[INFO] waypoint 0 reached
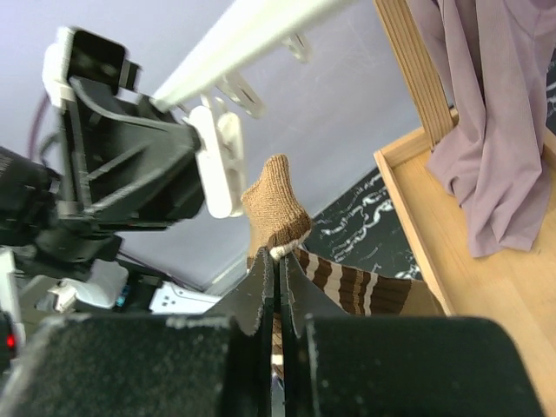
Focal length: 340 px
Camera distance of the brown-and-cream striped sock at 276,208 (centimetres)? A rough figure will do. 14 cm.
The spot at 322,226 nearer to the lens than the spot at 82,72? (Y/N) N.
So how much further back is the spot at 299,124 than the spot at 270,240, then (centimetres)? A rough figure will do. 52 cm.
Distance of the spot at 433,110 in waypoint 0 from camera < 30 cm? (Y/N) N.
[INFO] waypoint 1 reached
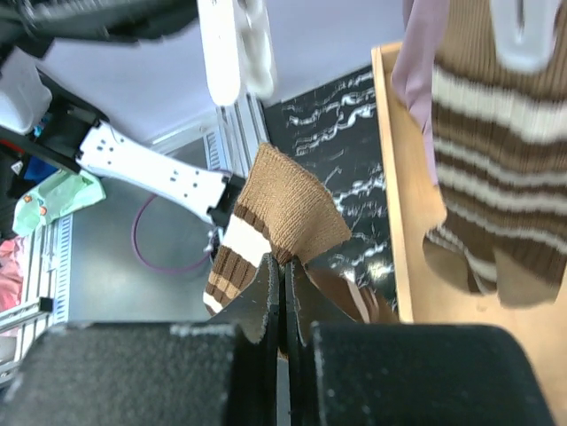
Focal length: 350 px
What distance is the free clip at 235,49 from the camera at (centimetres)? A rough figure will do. 10 cm.
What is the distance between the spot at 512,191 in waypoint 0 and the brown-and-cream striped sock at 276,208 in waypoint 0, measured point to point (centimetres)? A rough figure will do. 46 cm.
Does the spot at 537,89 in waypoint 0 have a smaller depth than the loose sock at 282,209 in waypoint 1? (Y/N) N.
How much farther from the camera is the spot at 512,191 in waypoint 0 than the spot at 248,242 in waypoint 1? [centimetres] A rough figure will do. 31 cm.
